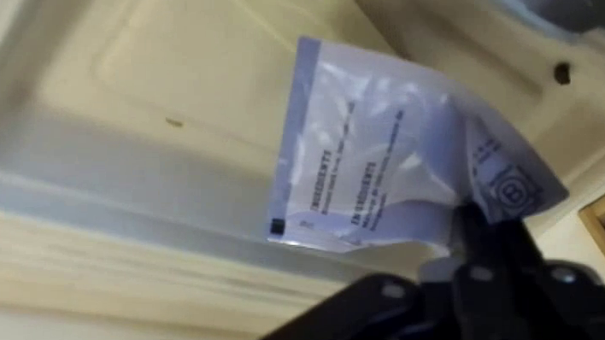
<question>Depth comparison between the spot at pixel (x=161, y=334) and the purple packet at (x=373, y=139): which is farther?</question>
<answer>spot at pixel (x=161, y=334)</answer>
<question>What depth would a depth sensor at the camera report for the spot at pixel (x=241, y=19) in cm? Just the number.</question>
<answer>19.0</answer>
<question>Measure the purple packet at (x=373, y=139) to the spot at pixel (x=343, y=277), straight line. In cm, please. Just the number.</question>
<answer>12.1</answer>
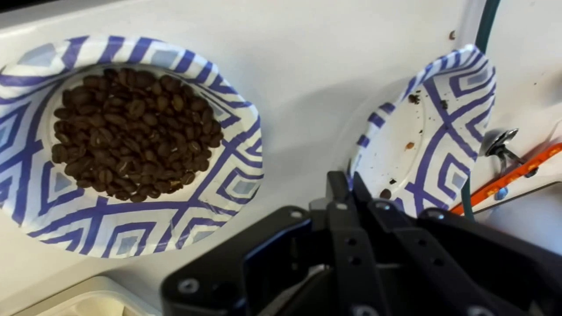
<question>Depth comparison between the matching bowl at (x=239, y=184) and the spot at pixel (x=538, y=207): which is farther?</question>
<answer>spot at pixel (x=538, y=207)</answer>
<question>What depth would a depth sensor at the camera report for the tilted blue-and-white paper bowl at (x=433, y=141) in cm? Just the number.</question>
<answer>22.0</answer>
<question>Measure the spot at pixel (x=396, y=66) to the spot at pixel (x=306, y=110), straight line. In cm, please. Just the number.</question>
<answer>7.8</answer>
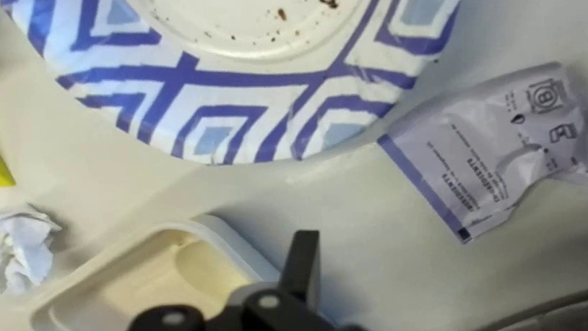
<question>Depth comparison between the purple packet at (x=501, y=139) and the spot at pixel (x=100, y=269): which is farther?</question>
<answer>spot at pixel (x=100, y=269)</answer>
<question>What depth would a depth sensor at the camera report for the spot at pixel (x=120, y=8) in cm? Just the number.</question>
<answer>20.7</answer>
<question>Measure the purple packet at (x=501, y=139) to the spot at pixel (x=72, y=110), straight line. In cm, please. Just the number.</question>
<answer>18.5</answer>
